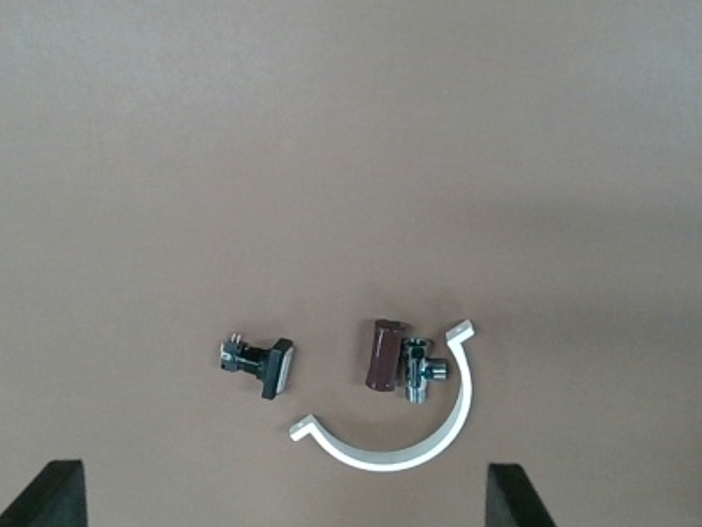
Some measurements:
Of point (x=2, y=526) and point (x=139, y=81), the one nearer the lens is point (x=2, y=526).
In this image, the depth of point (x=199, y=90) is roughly 59.7 cm.
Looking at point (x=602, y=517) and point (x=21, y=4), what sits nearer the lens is point (x=21, y=4).
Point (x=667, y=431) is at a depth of 66.2 cm.
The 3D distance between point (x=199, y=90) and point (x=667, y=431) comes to 54.3 cm.
